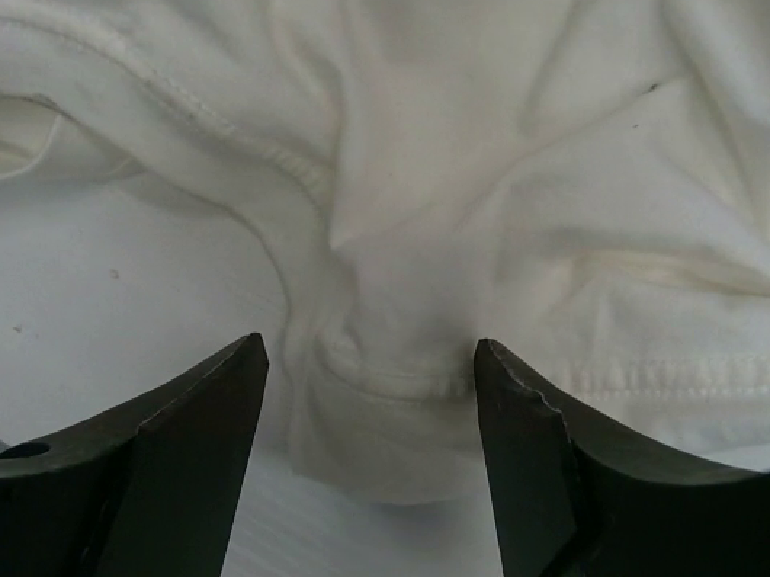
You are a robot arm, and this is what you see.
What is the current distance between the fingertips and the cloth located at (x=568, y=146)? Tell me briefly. 8 cm.
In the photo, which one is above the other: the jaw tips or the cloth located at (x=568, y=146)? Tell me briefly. The cloth located at (x=568, y=146) appears above the jaw tips in the photo.
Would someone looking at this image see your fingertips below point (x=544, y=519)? No.
